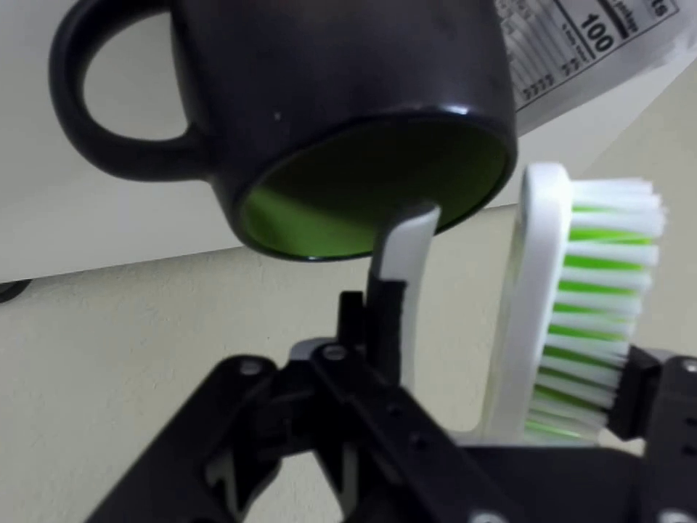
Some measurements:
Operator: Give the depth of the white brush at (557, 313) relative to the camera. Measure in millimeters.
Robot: 129
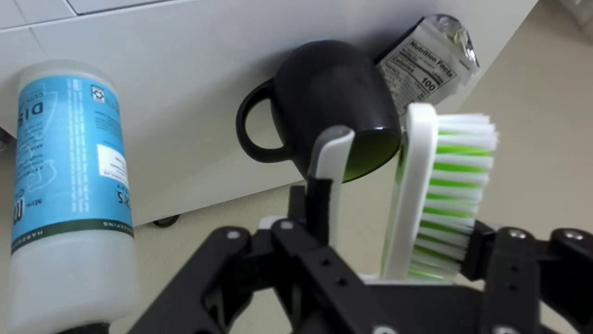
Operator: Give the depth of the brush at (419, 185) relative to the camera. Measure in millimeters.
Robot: 125
